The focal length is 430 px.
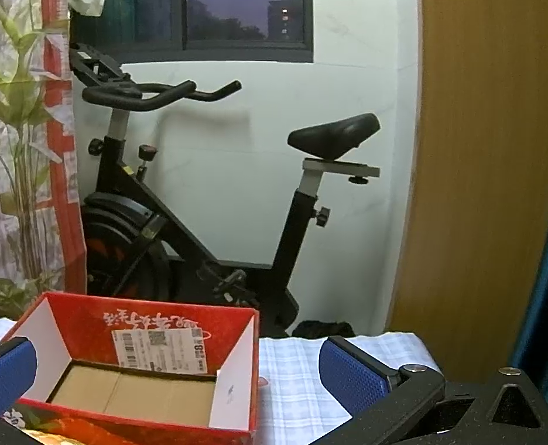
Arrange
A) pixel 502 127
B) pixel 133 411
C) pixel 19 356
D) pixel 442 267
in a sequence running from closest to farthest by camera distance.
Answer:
pixel 19 356
pixel 133 411
pixel 502 127
pixel 442 267

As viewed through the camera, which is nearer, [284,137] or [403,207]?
[403,207]

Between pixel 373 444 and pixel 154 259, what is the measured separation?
129.2 centimetres

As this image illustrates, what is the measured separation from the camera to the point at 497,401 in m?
0.075

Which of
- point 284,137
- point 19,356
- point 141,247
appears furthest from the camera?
point 284,137

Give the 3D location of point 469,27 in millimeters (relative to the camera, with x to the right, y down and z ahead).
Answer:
(371, -343, 676)

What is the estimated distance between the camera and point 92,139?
123.2 centimetres

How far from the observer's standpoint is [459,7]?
0.670m

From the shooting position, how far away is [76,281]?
46.90 inches

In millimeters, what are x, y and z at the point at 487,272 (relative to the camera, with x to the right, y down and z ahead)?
(430, 92, 790)

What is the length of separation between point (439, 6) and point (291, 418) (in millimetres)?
713

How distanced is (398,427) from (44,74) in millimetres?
1148

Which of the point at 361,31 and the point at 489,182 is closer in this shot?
the point at 489,182

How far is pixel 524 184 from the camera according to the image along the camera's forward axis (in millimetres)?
728

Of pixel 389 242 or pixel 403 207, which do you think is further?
pixel 389 242

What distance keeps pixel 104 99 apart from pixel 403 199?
0.817 meters

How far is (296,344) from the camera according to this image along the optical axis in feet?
2.398

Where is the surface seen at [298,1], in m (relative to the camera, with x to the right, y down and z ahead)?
(0.119, -0.760, 1.382)

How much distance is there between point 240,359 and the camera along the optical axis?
52.1 cm

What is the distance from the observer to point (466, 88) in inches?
27.93

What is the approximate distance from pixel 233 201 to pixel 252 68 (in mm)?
461

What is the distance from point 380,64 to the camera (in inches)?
51.14

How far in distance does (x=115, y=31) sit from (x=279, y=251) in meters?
1.142
